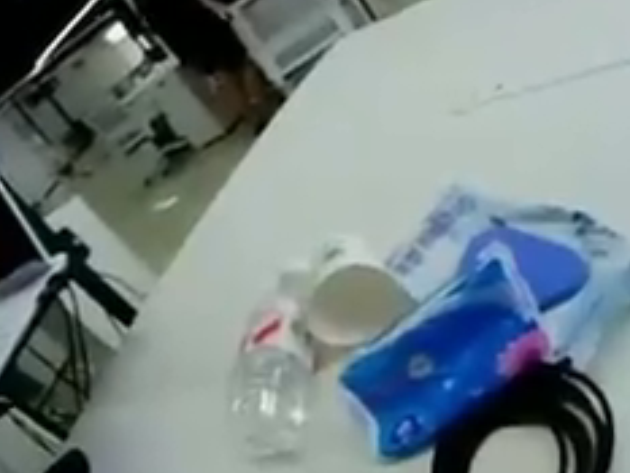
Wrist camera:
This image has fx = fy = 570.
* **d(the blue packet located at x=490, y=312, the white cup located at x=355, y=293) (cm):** 12.0
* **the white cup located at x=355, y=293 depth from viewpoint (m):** 0.435
